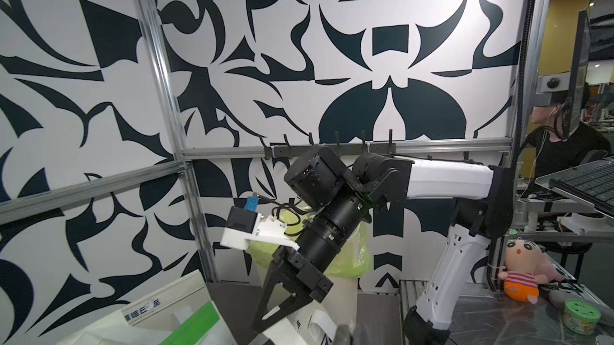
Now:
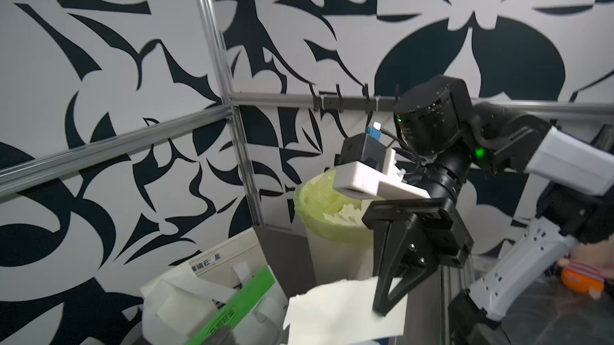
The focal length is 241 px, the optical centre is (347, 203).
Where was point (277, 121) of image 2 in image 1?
[231, 172]
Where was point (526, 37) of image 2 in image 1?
[431, 92]
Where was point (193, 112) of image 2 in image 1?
[142, 167]
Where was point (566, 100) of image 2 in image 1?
[471, 137]
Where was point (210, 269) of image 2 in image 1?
[148, 318]
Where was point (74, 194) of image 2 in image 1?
out of view
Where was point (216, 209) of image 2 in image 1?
[163, 267]
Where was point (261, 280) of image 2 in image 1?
[203, 317]
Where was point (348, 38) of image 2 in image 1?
[293, 98]
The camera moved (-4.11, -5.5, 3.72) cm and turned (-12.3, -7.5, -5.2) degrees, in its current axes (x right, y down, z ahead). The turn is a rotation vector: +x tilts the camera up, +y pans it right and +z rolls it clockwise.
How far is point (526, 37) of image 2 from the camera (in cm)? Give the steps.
Match in image 1: (431, 92)
Lens distortion: small, but non-square pixels can throw off triangulation
Depth ≈ 50.7 cm
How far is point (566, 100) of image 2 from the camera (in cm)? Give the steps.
Match in image 1: (471, 137)
Lens distortion: small, but non-square pixels can throw off triangulation
Depth ≈ 53.8 cm
